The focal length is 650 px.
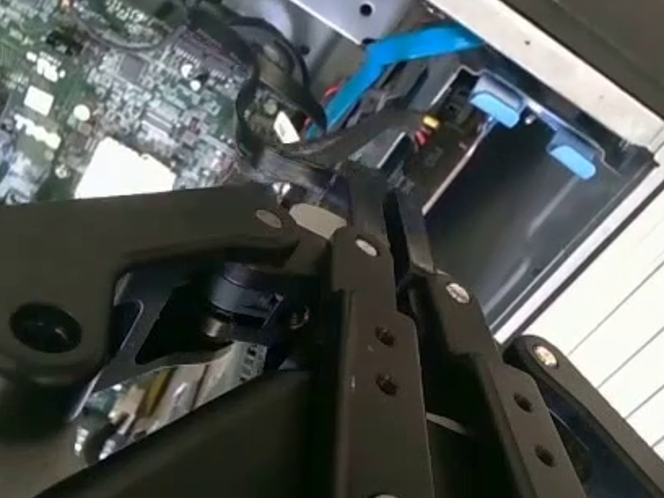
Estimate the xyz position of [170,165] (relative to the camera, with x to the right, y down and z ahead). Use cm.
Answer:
(-9.1, -4.7, 36.7)

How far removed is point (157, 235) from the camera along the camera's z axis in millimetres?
95

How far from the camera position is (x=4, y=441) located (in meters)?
0.069

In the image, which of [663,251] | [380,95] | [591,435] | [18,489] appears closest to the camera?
[18,489]

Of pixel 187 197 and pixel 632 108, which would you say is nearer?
pixel 187 197

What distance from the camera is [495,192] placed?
0.296 metres

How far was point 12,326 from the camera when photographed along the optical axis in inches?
2.76

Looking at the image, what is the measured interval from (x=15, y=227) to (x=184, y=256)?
0.080ft

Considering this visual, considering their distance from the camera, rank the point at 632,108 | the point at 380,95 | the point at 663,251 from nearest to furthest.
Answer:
the point at 632,108 → the point at 380,95 → the point at 663,251

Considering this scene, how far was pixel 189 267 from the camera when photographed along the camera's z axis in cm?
10.1

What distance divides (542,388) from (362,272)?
0.037 m

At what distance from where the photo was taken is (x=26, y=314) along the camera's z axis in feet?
0.239

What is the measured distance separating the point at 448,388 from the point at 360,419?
3.2 centimetres

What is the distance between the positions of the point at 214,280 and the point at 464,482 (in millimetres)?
50

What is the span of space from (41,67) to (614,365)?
0.405 m

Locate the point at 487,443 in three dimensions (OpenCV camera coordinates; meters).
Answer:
(0.021, 0.027, 0.088)

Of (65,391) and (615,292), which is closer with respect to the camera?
(65,391)

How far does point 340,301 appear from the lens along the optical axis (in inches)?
3.91

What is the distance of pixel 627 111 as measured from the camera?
187mm

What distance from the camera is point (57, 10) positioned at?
0.328 metres

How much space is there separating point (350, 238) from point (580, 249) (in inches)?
4.80

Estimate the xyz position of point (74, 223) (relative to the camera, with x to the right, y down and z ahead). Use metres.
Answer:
(-0.035, -0.003, 0.088)

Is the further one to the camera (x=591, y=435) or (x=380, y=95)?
(x=380, y=95)
